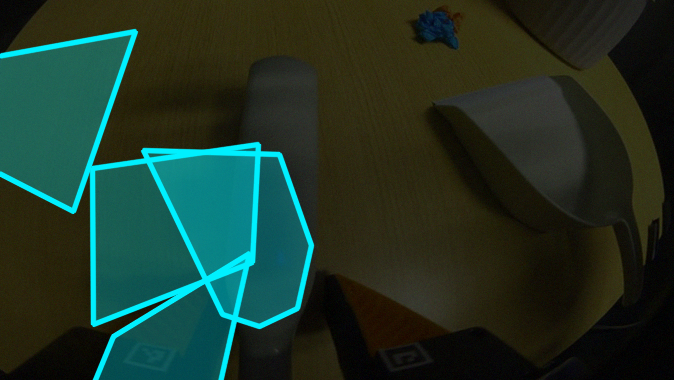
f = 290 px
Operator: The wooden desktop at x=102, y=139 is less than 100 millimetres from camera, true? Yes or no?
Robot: no
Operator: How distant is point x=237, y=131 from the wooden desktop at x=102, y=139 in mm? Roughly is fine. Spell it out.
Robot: one hundred five millimetres
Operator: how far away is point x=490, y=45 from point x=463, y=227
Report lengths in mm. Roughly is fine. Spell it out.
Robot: two hundred twenty-seven millimetres
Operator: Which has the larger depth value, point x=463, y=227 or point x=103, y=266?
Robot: point x=463, y=227
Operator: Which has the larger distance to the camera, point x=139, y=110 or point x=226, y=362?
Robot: point x=139, y=110
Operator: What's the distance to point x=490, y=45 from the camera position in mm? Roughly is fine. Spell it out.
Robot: two hundred forty-six millimetres
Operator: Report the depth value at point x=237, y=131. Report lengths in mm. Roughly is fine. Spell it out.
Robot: one hundred seventy-two millimetres
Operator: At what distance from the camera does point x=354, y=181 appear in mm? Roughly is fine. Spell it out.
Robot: one hundred seventy-eight millimetres
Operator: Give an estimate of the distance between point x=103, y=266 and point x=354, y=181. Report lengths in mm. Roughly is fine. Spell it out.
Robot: one hundred seventy-four millimetres
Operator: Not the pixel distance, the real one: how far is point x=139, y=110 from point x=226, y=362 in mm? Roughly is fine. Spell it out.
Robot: two hundred two millimetres
